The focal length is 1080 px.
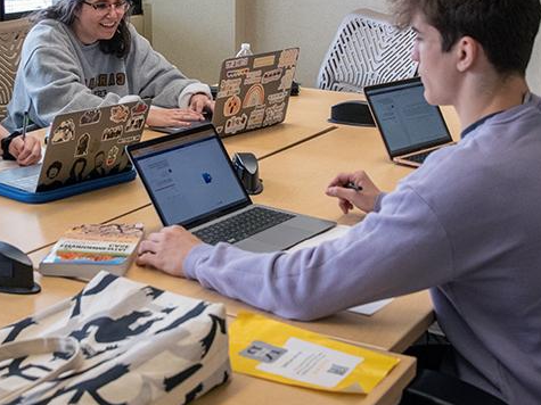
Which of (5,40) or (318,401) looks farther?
(5,40)

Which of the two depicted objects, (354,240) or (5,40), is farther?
(5,40)

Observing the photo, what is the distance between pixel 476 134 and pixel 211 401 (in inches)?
24.0

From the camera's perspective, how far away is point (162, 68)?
3743 millimetres

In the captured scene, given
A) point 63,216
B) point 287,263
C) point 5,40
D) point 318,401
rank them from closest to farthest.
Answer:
point 318,401 < point 287,263 < point 63,216 < point 5,40

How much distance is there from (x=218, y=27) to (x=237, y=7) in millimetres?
158

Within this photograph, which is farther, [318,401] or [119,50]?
[119,50]

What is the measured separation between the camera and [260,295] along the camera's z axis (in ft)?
5.90

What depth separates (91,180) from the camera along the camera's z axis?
258 centimetres

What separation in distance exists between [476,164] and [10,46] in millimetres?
2758

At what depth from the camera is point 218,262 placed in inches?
74.4

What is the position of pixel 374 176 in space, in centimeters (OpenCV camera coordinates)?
(27, -7, 287)

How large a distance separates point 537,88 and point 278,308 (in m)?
3.63

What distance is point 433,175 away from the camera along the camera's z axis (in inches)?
66.5

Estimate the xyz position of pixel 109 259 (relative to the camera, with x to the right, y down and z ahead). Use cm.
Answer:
(-29, 10, 196)

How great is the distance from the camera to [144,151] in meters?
2.16

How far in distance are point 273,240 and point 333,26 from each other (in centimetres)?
347

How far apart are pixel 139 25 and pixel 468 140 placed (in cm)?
449

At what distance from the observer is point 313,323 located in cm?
179

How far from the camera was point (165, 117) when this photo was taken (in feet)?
11.3

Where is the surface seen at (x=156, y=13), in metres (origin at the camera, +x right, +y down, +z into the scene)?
(-0.63, -1.05, 5.89)

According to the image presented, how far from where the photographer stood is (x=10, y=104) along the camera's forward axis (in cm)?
352

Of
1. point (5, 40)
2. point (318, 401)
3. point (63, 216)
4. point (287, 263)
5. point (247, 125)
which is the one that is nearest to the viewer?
point (318, 401)
